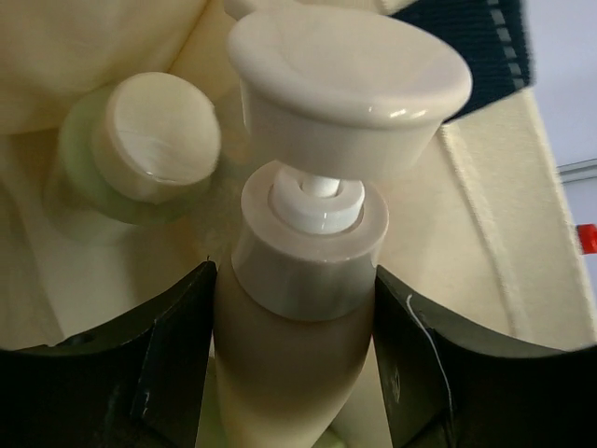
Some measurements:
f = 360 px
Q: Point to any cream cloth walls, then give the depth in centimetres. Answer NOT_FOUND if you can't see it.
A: (475, 215), 12 centimeters
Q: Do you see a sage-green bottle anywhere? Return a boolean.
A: True
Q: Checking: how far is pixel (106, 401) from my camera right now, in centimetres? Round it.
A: About 6 centimeters.
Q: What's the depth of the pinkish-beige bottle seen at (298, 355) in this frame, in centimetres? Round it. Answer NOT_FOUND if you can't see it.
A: About 11 centimeters.
